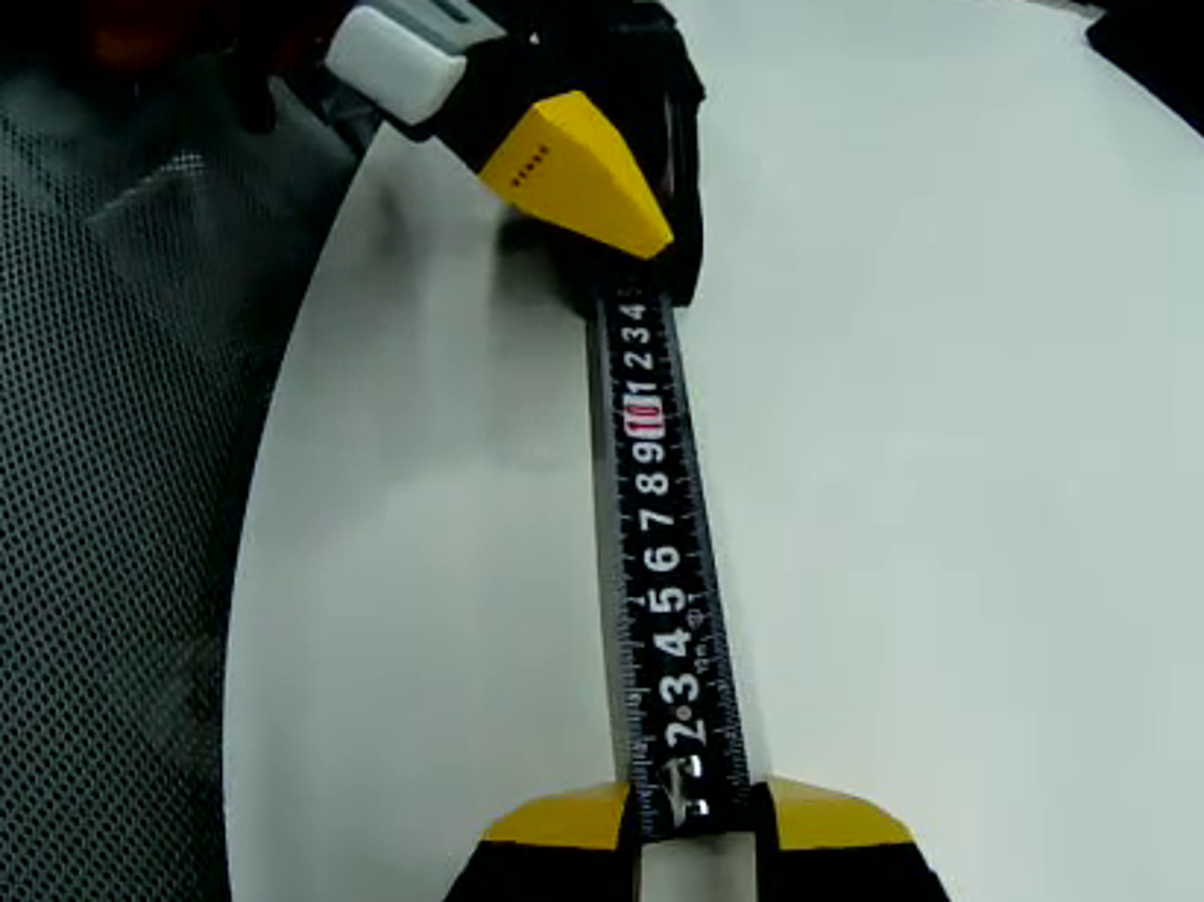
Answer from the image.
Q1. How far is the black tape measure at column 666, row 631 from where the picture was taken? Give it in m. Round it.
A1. From the lens, the black tape measure at column 666, row 631 is about 0.13 meters away.

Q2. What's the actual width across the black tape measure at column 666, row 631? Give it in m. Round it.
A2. The true width of the black tape measure at column 666, row 631 is 0.02 meters.

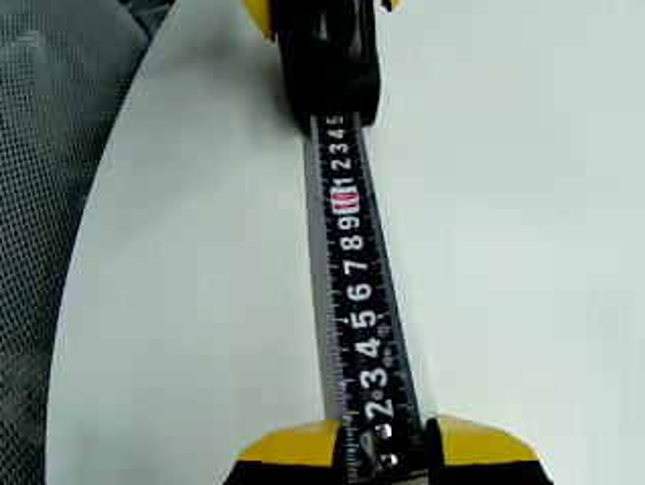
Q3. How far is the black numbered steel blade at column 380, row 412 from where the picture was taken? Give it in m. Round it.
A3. From the lens, the black numbered steel blade at column 380, row 412 is about 0.12 meters away.

